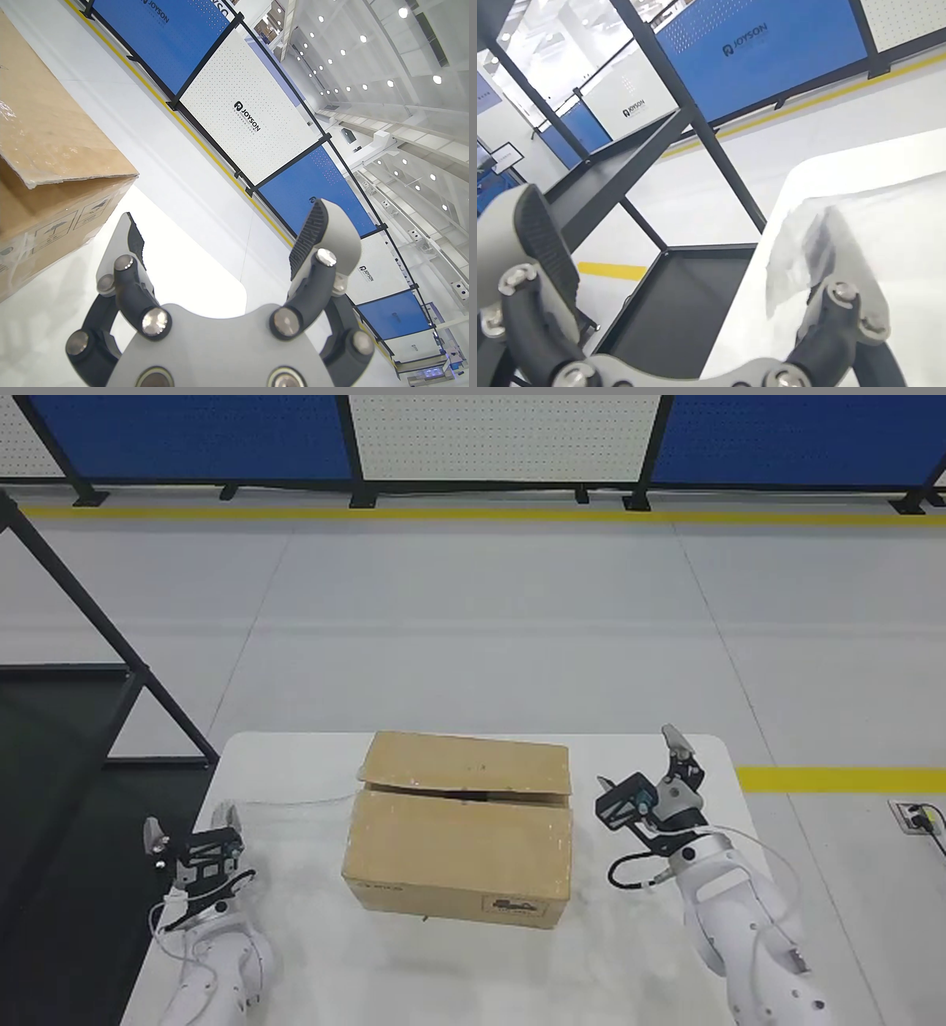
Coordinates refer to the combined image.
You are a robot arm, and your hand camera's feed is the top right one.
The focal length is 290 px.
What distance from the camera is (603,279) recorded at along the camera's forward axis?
1731mm

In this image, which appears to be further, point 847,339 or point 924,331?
point 924,331

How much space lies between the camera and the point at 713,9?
2.184m

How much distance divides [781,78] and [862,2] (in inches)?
28.20

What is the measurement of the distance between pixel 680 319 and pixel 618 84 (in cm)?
280.4

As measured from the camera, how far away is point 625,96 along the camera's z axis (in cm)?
290.8

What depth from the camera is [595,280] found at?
69.42 inches

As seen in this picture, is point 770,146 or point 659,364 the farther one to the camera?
point 770,146

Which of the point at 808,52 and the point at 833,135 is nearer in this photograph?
the point at 833,135

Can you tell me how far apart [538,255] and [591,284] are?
6.157 feet

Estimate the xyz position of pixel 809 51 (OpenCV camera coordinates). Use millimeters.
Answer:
(706, -1037, 2129)

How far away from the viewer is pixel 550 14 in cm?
386.0

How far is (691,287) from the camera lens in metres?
0.665

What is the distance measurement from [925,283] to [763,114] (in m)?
2.598

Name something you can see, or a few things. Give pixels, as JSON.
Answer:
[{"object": "crumpled clear plastic film", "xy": [807, 250]}]

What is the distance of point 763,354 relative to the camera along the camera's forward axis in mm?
195

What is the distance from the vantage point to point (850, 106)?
1872 mm

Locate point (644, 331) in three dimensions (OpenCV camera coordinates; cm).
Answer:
(-14.9, 31.1, 62.5)
